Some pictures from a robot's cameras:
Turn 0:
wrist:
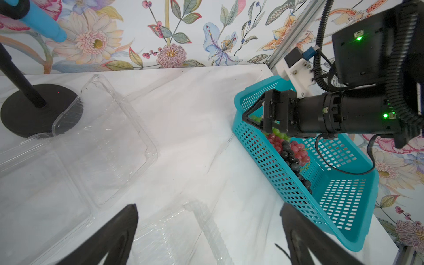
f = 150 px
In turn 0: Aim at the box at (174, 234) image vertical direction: down
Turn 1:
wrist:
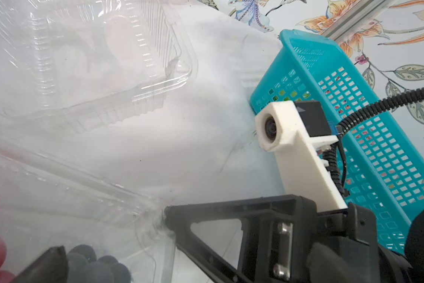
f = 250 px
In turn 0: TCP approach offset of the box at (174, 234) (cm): 9.6
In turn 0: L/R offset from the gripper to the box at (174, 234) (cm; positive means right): -6.4
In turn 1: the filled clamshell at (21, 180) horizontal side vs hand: left
